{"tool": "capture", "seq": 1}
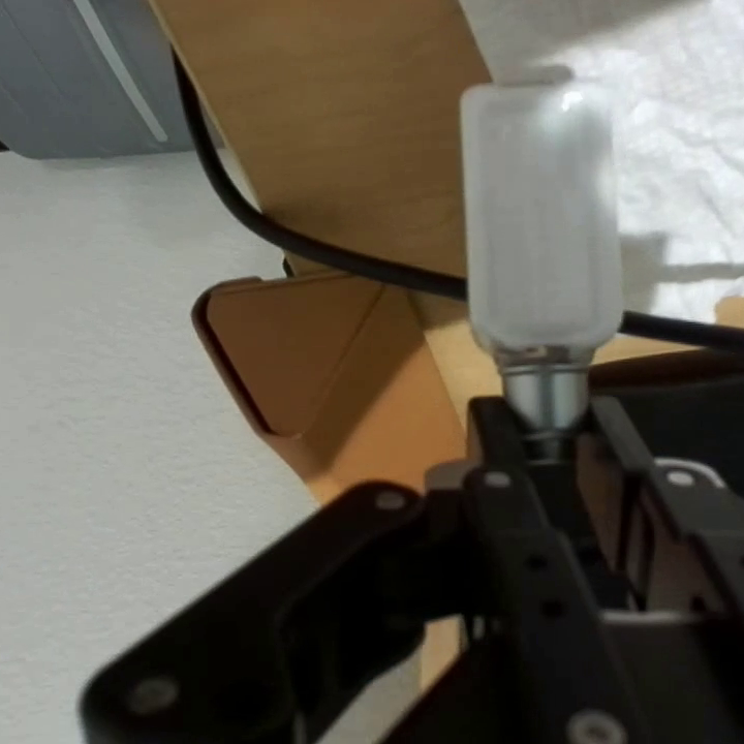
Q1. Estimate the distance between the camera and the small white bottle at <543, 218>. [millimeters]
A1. 151

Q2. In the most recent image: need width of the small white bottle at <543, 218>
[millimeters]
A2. 31

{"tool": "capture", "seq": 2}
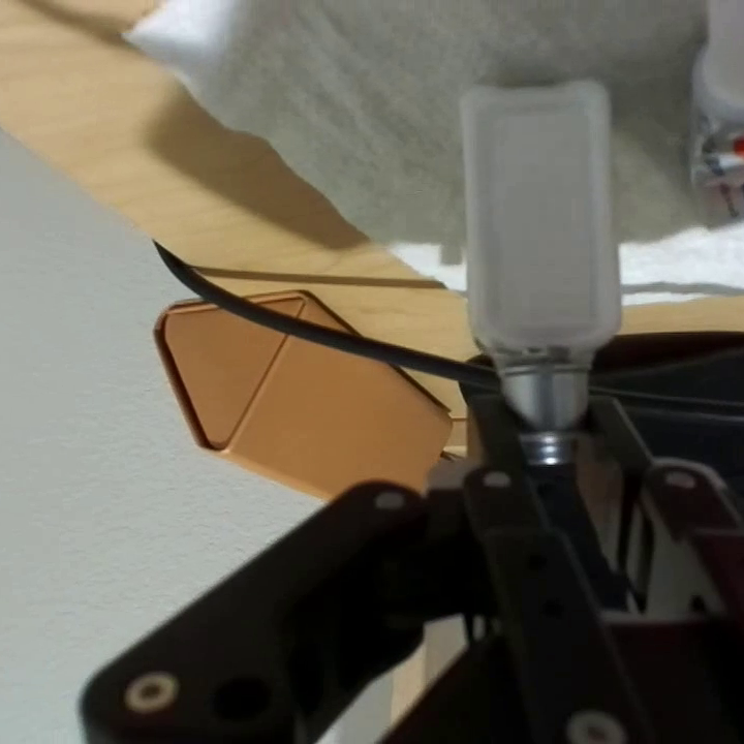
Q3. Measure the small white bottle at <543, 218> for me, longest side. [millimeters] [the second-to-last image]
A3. 71

